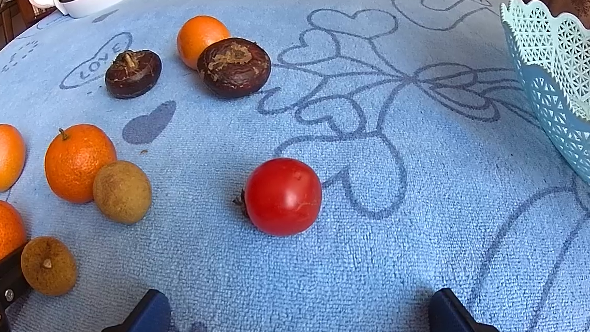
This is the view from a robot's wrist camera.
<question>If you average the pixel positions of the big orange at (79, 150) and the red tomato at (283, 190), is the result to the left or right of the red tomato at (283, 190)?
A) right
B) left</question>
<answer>B</answer>
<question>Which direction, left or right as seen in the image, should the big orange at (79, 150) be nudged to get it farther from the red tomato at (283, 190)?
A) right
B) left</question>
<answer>B</answer>
